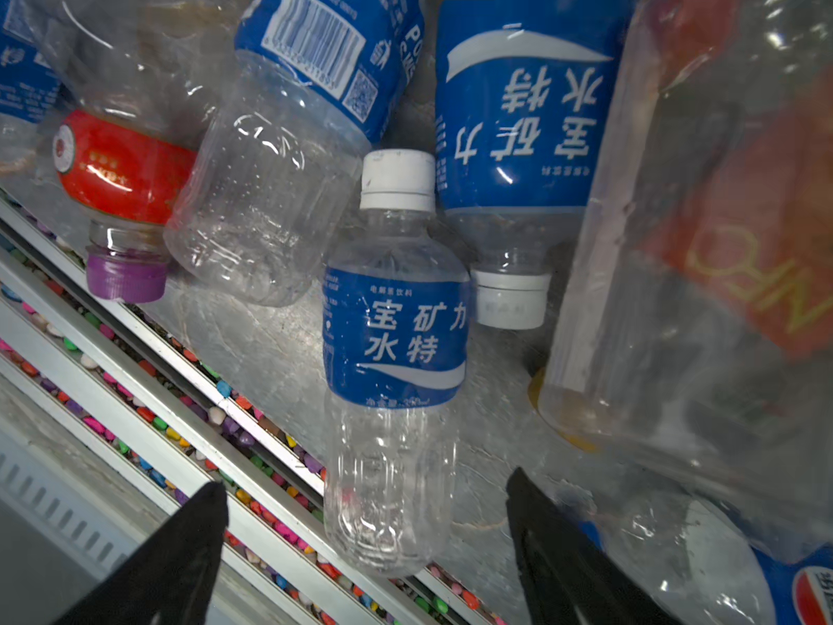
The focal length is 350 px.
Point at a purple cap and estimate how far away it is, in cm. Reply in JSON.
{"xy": [130, 280], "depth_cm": 16.0}
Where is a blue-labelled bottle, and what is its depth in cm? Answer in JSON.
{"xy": [526, 66], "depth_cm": 10.6}
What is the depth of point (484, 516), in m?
0.202
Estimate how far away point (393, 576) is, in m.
0.152
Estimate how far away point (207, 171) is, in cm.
12.2
